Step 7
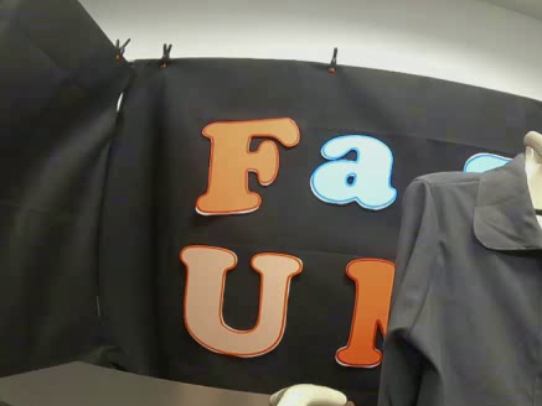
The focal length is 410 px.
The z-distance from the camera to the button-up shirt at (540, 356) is 38.3 cm.
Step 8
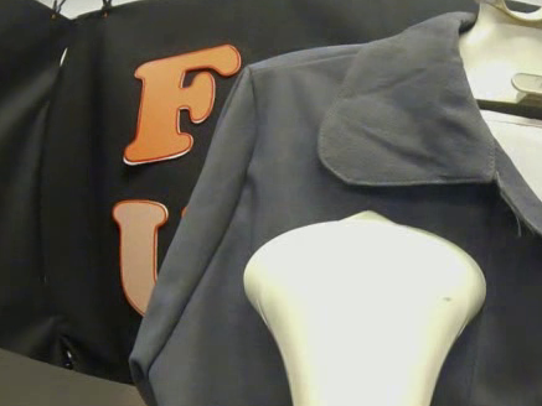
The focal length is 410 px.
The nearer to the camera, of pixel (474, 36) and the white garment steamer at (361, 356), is the white garment steamer at (361, 356).
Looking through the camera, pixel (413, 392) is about 11.0 cm away.
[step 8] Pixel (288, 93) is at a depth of 26.4 cm.
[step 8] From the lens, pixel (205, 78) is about 99.8 cm away.
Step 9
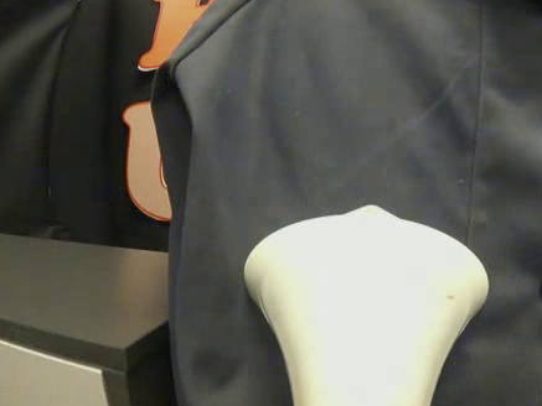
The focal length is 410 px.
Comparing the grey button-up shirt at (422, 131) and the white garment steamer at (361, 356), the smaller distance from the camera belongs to the white garment steamer.
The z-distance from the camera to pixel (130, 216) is 105.2 cm.
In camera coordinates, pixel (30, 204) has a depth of 100.2 cm.
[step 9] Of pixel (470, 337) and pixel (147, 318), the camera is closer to pixel (470, 337).
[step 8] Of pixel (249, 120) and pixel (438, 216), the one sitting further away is pixel (249, 120).
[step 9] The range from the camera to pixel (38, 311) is 27.2 cm.
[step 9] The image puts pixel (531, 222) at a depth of 19.0 cm.
